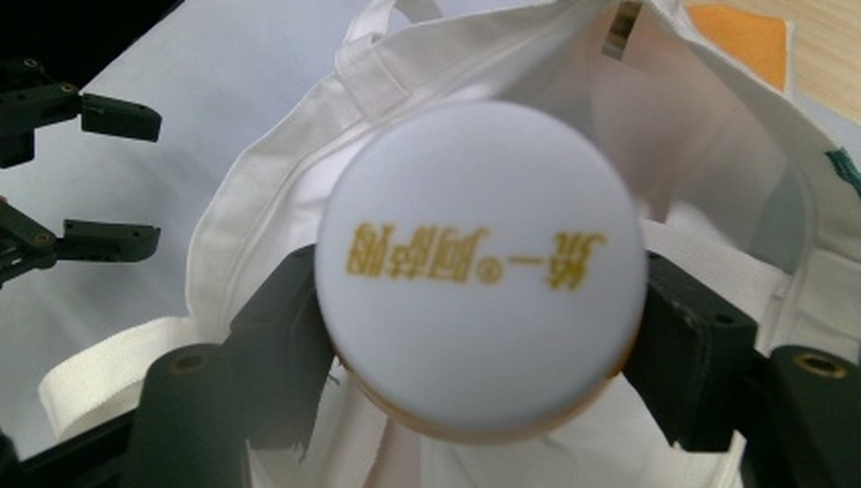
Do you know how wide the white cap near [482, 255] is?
0.055m

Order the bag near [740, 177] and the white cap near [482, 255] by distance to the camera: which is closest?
The white cap

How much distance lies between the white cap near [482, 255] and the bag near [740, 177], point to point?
0.152m

